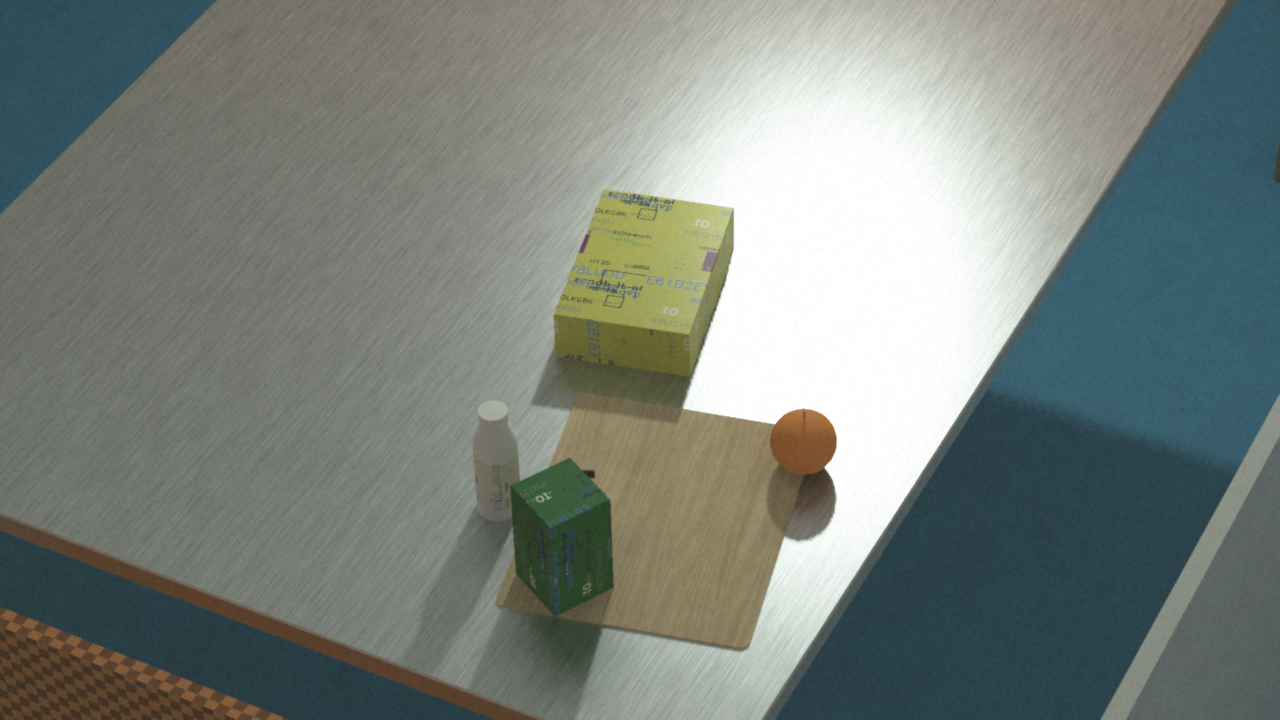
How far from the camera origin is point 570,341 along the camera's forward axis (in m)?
3.616

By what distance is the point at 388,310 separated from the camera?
3.699 metres

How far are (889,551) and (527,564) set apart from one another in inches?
45.81

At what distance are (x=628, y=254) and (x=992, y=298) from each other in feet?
1.318

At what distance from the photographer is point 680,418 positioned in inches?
140.09

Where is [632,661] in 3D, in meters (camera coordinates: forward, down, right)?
(3.306, 0.295, -0.007)

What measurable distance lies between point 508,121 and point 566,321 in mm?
425

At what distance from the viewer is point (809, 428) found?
3452 mm

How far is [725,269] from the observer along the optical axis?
3726 mm

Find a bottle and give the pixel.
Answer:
(495, 461)

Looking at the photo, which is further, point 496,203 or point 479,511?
point 496,203

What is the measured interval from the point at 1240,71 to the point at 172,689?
2664 mm

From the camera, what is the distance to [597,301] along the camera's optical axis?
361.1 cm

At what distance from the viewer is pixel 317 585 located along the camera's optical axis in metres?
3.391

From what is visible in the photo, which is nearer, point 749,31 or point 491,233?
point 491,233

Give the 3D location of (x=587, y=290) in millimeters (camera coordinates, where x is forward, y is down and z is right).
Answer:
(3624, -75, -56)

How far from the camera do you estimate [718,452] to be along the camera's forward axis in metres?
3.519
